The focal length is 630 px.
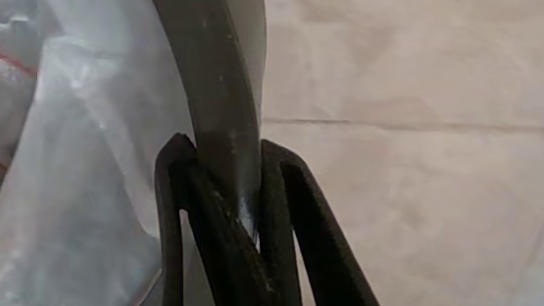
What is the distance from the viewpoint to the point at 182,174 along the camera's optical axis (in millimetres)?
119

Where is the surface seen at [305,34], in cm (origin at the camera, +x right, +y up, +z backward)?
(2.0, 7.9, -43.1)

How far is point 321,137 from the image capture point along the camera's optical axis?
477mm

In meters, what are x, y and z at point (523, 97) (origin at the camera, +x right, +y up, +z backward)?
(0.180, 0.039, -0.482)

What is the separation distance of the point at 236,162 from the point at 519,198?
46.4 centimetres

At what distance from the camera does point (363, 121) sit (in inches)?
18.68

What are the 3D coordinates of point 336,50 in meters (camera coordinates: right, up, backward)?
(0.042, 0.069, -0.440)

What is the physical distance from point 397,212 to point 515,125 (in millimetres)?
110

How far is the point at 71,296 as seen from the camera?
163mm

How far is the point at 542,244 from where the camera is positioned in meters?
0.564

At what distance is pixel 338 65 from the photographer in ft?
1.466

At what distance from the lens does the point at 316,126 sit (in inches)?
18.54

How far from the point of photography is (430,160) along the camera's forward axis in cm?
50.2

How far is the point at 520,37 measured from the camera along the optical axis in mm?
454
